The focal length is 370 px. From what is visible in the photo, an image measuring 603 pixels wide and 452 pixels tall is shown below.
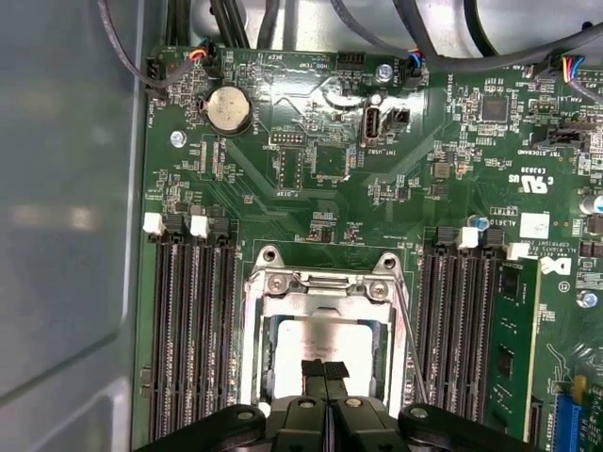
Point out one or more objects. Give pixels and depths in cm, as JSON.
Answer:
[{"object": "cpu cover", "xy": [325, 287], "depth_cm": 17.0}]

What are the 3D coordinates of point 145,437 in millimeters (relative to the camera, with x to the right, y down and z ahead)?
(-76, 100, 179)

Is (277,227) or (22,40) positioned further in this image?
(277,227)

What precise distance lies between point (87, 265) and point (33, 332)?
33 mm

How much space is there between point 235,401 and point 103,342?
0.066m

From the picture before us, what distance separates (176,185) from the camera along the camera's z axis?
0.176 m

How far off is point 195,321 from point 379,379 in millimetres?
90

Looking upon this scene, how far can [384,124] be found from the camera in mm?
172

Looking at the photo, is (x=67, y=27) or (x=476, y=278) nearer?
(x=67, y=27)

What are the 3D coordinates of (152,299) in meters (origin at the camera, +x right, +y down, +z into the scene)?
(-0.071, 0.033, 0.176)

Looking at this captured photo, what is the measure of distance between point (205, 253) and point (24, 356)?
7.7cm

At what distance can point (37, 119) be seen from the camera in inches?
4.44

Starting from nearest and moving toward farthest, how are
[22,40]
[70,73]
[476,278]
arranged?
[22,40]
[70,73]
[476,278]

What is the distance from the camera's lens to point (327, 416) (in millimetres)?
112

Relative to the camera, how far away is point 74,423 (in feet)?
0.474

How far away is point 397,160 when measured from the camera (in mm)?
173

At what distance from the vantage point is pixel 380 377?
0.563 ft

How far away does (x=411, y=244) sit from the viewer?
0.569ft
